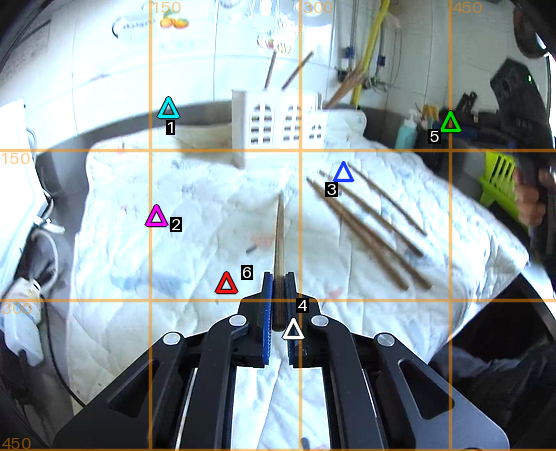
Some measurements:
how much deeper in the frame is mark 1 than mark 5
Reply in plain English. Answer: Close to 0.23 meters.
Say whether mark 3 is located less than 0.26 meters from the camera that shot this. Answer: no
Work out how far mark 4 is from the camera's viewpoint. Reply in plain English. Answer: Estimated at 0.08 meters.
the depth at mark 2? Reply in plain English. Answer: That's 0.25 meters.
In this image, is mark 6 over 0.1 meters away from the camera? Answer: yes
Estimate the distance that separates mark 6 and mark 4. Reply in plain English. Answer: That's roughly 0.12 meters.
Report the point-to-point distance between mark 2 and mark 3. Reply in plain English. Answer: Around 0.34 meters, point to point.
